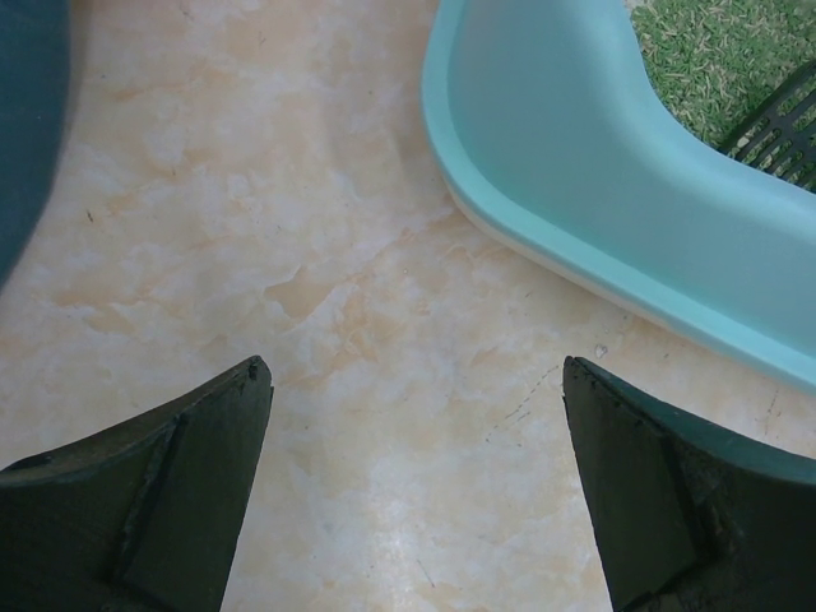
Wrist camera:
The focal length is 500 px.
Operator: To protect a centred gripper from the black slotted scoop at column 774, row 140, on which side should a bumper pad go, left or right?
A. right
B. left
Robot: A
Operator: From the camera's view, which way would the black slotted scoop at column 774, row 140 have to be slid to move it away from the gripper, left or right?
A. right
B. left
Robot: A
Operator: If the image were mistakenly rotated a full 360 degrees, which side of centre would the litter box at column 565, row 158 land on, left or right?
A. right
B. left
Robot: A
